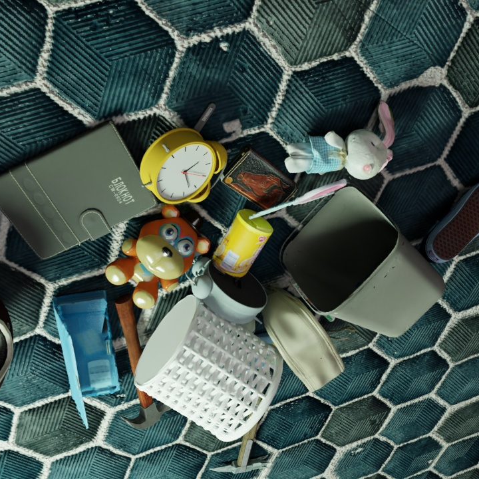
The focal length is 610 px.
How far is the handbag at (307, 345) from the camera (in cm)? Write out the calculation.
Edges: (266, 290), (330, 380)
Physical size: about 20.5 cm
Apparent size = sqrt((330 - 266)^2 + (380 - 290)^2) = 110 px
Depth = focal length * physical size / apparent size = 610 * 20.5 / 110 = 113.7 cm
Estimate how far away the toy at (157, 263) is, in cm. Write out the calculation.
Edges: (108, 280), (179, 210)
Physical size: about 16.1 cm
Apparent size = sqrt((179 - 108)^2 + (280 - 210)^2) = 100 px
Depth = focal length * physical size / apparent size = 610 * 16.1 / 100 = 98.2 cm
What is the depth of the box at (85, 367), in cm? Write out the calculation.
Edges: (66, 295), (87, 428)
Physical size: about 23.4 cm
Apparent size = sqrt((87 - 66)^2 + (428 - 295)^2) = 135 px
Depth = focal length * physical size / apparent size = 610 * 23.4 / 135 = 105.7 cm
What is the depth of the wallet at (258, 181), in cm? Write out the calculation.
Edges: (233, 160), (287, 200)
Physical size: about 11.1 cm
Apparent size = sqrt((287 - 233)^2 + (200 - 160)^2) = 67 px
Depth = focal length * physical size / apparent size = 610 * 11.1 / 67 = 101.1 cm
